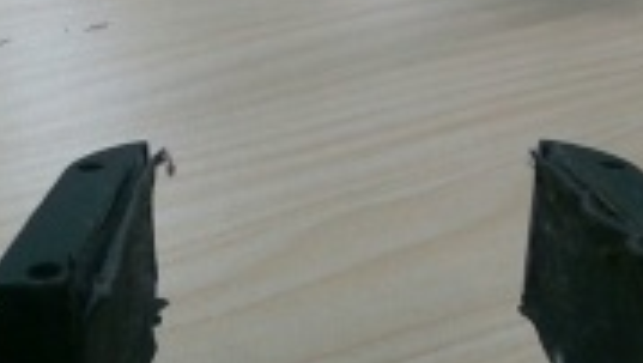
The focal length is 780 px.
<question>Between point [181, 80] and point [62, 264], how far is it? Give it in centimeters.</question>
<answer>17.4 cm</answer>
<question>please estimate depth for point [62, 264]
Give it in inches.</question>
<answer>Estimated at 2.8 in.</answer>
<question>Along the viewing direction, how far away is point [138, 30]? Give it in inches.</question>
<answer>It's roughly 10.4 in from the lens.</answer>
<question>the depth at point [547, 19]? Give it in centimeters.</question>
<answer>Maybe 27.9 cm.</answer>
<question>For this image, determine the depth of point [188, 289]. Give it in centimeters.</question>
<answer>Roughly 17.2 cm from the viewpoint.</answer>
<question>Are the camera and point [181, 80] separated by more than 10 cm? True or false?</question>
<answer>True.</answer>
